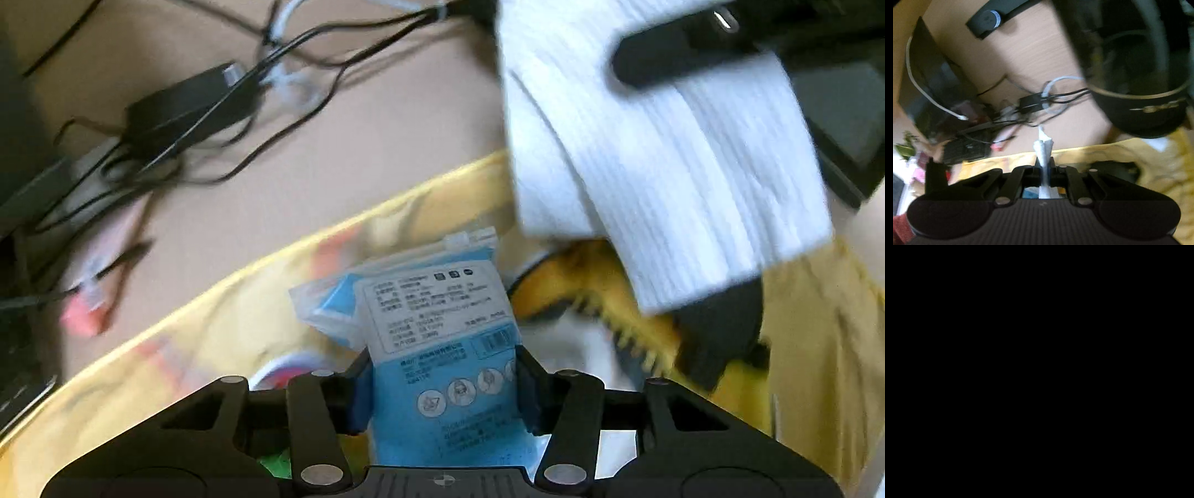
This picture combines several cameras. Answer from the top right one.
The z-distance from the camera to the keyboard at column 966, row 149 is 51.9 centimetres.
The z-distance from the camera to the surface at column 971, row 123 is 43.7 centimetres.
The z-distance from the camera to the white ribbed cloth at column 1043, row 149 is 12.5 centimetres.
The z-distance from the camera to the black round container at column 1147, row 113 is 14.0 centimetres.
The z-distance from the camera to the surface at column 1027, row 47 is 36.8 centimetres.
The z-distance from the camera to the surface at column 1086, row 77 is 17.6 centimetres.
